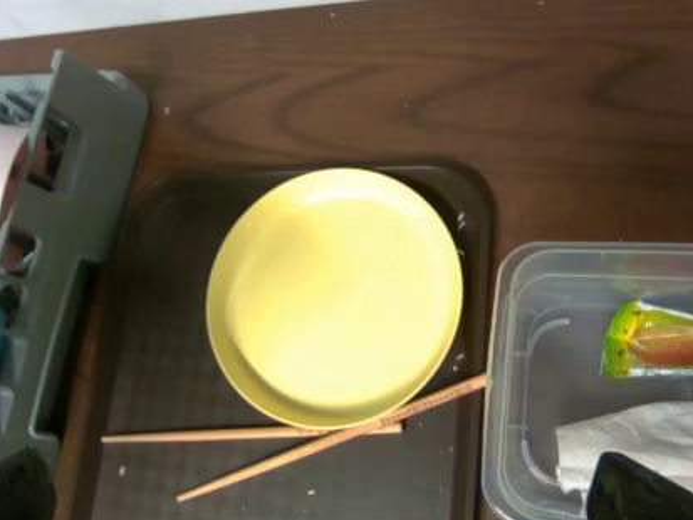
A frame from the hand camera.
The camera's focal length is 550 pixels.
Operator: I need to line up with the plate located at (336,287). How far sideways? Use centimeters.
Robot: 1.4 centimeters to the right
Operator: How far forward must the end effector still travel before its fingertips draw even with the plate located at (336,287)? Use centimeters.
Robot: 29.1 centimeters
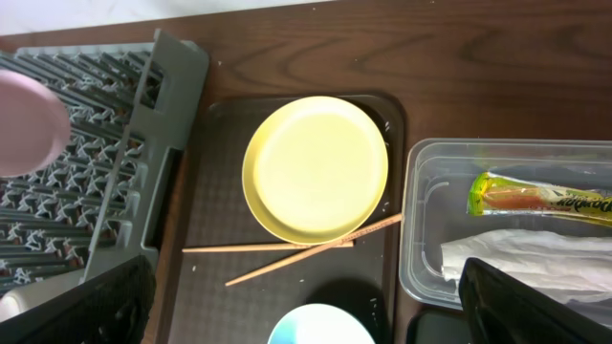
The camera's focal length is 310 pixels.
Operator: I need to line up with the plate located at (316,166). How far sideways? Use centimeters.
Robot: 1.4 centimeters to the right
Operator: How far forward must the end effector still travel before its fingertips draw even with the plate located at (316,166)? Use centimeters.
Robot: 29.1 centimeters
